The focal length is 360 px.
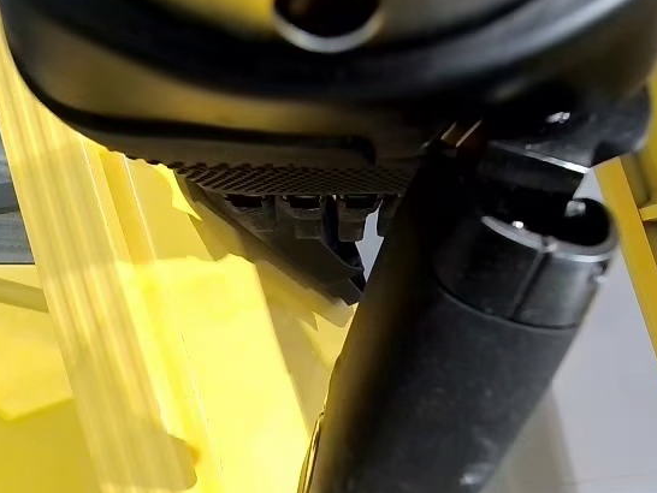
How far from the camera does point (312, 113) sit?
0.180 feet

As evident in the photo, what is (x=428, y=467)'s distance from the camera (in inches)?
2.64

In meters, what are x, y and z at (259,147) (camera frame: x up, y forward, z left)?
(0.017, 0.064, 0.012)

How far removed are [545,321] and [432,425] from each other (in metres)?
0.03

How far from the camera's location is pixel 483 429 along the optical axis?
0.06m

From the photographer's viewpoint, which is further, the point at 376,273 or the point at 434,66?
the point at 376,273

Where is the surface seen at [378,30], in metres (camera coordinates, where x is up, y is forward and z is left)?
(0.028, 0.048, -0.006)

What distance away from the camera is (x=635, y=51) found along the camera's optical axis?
0.05m

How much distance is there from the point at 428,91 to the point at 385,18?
11mm

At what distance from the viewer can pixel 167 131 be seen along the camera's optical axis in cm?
6.3

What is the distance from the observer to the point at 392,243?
0.07m

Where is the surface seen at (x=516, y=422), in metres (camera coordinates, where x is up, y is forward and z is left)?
(-0.032, 0.064, -0.034)

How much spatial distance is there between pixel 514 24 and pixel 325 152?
3.2 cm

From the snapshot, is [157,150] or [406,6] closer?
[406,6]

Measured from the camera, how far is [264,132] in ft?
0.20

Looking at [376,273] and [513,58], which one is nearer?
[513,58]

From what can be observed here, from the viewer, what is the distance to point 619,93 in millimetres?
55

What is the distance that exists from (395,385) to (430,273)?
0.072 ft

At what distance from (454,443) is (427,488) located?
0.01 meters

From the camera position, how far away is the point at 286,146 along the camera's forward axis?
0.06m
